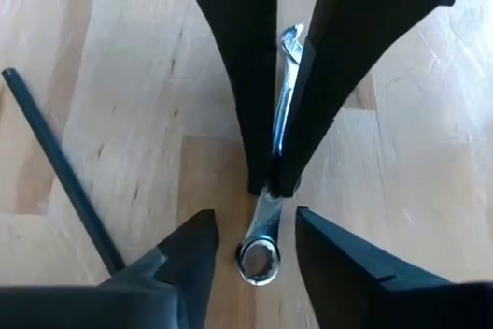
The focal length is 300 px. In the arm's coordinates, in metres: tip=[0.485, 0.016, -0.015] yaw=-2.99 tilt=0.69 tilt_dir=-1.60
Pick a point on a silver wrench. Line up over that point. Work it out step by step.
Silver wrench: at (258, 253)
Spot straight below the gripper: (257, 219)
Offset right in the image ~ -0.002 m
Offset up in the image ~ -0.012 m
Image right, in the arm's axes = (cos(yaw), sin(yaw)) = (cos(-2.99), sin(-2.99)) = (-0.989, -0.151)
Image up, in the arm's axes = (-sin(yaw), cos(yaw)) = (0.151, -0.989)
Move = offset right * image right + offset up * image up = -0.002 * (-0.989, -0.151) + (-0.012) * (0.151, -0.989) = (0.000, 0.012) m
Target = tip + move = (0.485, 0.016) + (0.000, 0.012) = (0.485, 0.028) m
Length of the move = sqrt(0.000**2 + 0.012**2) = 0.012 m
Already lined up (within 0.02 m)? 0.012 < 0.02, so yes
